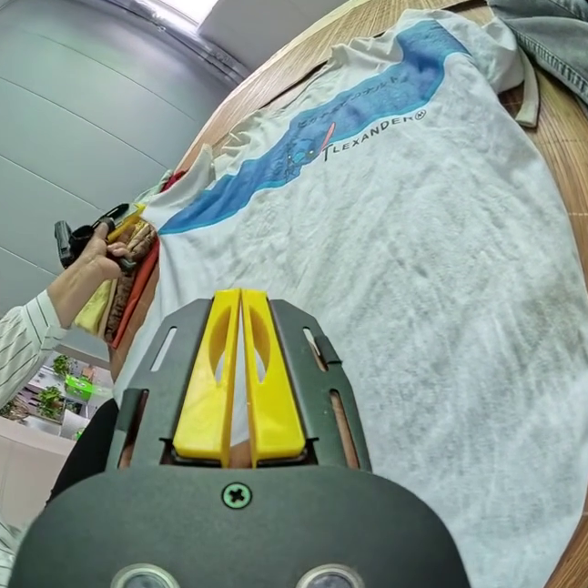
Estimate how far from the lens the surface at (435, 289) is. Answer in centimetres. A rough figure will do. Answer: 14
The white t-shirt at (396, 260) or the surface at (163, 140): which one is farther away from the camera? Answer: surface at (163, 140)
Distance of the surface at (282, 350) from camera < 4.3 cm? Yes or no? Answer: no
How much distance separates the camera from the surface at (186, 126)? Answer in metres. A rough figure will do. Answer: 1.84
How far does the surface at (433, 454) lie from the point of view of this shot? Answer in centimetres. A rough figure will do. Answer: 10
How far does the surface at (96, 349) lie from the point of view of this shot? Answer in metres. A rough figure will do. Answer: 1.62
